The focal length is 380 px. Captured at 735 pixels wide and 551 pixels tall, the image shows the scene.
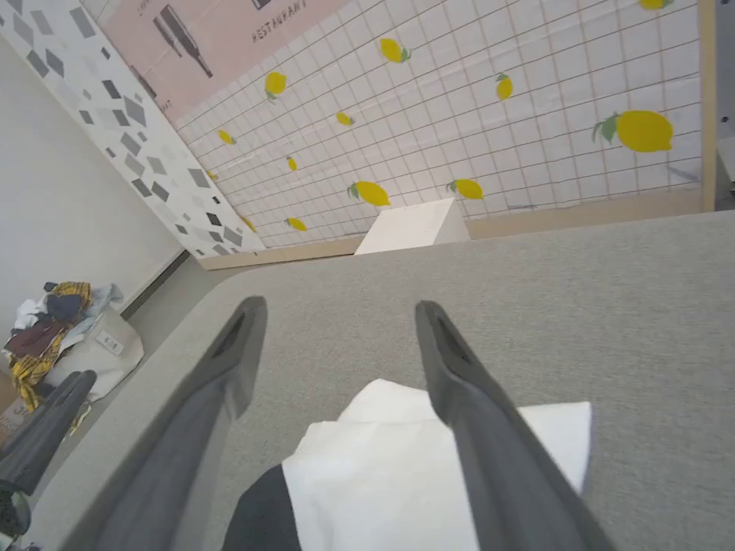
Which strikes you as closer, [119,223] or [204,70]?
[204,70]

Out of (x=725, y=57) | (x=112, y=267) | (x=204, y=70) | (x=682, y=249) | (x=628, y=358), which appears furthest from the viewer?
(x=112, y=267)

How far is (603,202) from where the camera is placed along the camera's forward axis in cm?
82.7

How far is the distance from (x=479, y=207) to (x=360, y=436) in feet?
2.598

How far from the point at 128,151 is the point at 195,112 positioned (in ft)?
1.639

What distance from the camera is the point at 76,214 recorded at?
167.4cm

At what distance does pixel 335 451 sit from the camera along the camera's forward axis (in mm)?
263

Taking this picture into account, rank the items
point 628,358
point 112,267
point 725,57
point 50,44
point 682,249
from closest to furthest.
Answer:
1. point 628,358
2. point 682,249
3. point 725,57
4. point 50,44
5. point 112,267

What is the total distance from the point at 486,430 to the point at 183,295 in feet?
6.353

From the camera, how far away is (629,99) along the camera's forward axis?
682 mm

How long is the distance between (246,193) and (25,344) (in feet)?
3.559

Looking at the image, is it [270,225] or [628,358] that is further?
[270,225]

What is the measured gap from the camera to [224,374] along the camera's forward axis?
0.080 meters

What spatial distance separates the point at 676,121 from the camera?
677 millimetres

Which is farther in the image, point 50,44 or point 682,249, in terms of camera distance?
point 50,44

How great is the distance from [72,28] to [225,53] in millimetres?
600

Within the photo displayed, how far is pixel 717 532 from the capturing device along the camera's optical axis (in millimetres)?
170

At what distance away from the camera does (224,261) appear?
5.510 feet

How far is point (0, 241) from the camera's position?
1.444m

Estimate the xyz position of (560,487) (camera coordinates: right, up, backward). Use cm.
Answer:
(3.0, -3.3, -6.1)

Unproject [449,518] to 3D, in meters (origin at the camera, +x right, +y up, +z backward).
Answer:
(0.045, -0.134, -0.213)

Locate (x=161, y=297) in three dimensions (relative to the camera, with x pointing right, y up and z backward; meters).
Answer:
(-1.089, -0.117, -1.906)

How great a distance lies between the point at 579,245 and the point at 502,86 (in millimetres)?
530
